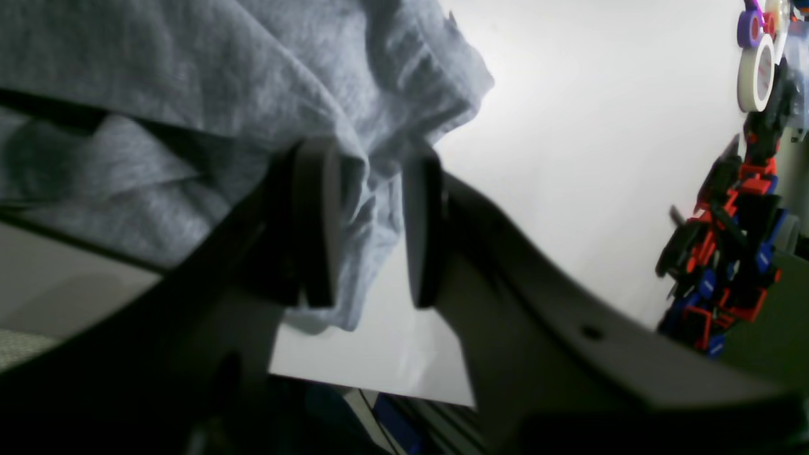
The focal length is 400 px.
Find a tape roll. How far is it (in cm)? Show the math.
Pixel: (758, 57)
Endpoints: (754, 111), (757, 45)
Apparent span = sqrt((757 - 754)**2 + (111 - 45)**2) = 66 px
True span ~ 9.8 cm
Distance from the camera = focal length * true span / apparent span = 400 * 9.8 / 66 = 59.4 cm
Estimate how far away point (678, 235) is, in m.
0.548
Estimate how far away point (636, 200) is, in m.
0.472
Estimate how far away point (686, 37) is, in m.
0.477
